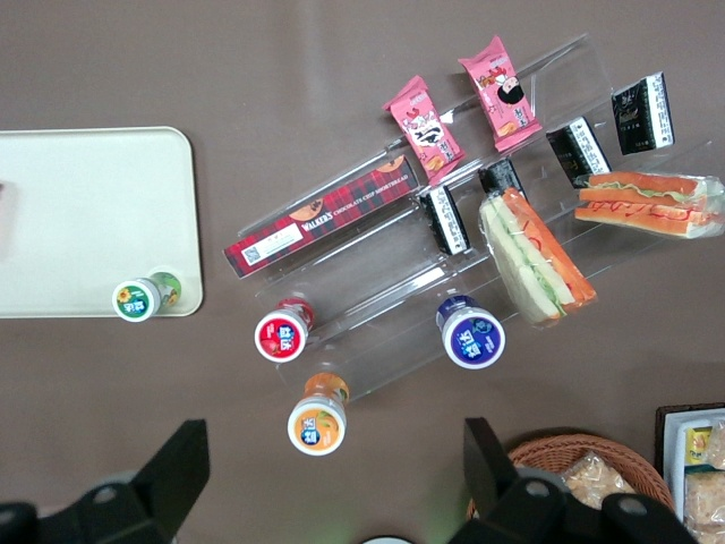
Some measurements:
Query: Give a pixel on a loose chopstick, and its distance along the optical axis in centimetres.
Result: I can't answer that: there isn't a loose chopstick in the photo.
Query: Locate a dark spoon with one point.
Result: I don't see a dark spoon.
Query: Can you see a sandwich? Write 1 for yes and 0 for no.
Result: 1
